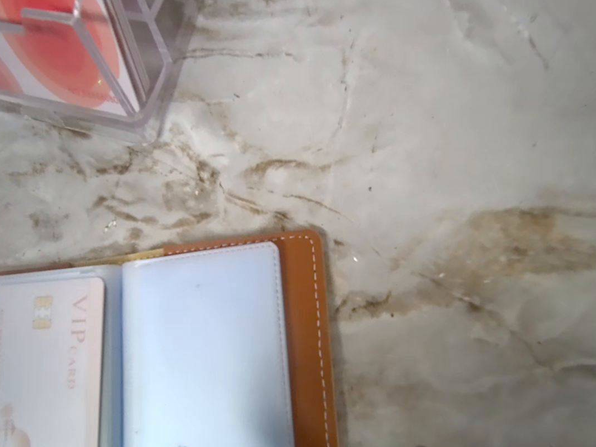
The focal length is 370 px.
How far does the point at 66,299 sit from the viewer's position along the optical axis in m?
0.140

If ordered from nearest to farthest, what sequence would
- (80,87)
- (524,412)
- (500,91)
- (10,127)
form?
(524,412)
(500,91)
(80,87)
(10,127)

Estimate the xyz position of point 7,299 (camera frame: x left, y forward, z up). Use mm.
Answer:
(116, 147, -29)

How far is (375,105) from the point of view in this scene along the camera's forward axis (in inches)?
5.38

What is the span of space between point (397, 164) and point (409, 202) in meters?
0.013

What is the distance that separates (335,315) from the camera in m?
0.124

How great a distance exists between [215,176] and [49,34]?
71 millimetres

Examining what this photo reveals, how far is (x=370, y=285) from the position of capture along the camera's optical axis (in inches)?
4.84

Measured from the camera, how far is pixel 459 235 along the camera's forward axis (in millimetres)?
120

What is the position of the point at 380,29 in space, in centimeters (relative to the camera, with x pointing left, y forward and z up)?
(-3.0, 14.3, 6.6)

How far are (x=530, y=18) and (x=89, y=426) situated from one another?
0.199m

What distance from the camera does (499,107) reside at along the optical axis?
12.6 centimetres

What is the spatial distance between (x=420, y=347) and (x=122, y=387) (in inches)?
4.03

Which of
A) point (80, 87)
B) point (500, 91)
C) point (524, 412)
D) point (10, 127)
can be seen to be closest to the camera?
point (524, 412)

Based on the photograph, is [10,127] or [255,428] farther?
[10,127]

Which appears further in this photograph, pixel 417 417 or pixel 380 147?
pixel 380 147

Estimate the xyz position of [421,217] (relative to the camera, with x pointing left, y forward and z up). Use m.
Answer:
(-0.041, 0.124, 0.001)

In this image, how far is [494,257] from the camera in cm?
11.6

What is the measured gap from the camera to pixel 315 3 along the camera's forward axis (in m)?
0.152

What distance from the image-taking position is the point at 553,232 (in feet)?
0.372

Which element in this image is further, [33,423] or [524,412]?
[33,423]

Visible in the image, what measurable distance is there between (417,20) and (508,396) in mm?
122

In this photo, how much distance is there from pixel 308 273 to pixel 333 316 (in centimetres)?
1.6
